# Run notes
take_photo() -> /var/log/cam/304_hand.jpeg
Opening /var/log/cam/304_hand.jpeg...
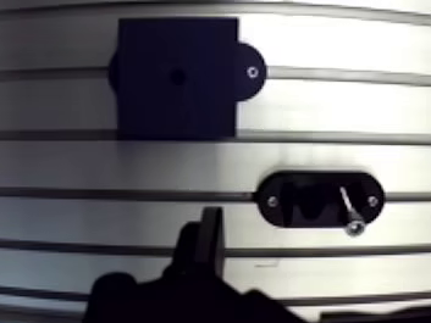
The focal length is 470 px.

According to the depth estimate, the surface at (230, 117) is 11.4 inches from the camera.
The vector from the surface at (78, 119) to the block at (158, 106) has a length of 4.2 inches.
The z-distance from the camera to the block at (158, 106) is 11.3 inches.
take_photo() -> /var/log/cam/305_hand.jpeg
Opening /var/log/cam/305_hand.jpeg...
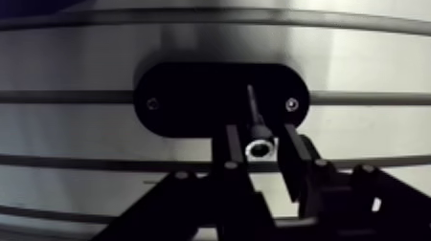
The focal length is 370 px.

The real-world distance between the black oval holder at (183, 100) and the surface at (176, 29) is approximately 1.6 inches.
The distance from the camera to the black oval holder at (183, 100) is 8.3 inches.
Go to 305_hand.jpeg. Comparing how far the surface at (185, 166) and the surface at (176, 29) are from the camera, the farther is the surface at (185, 166).
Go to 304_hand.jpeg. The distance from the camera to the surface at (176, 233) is 15.2 inches.
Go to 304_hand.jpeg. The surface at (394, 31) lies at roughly 13.3 inches from the camera.
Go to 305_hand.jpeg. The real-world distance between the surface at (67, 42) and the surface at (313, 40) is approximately 5.8 inches.
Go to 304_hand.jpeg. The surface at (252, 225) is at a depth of 15.1 inches.
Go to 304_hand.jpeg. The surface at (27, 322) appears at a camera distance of 15.9 inches.
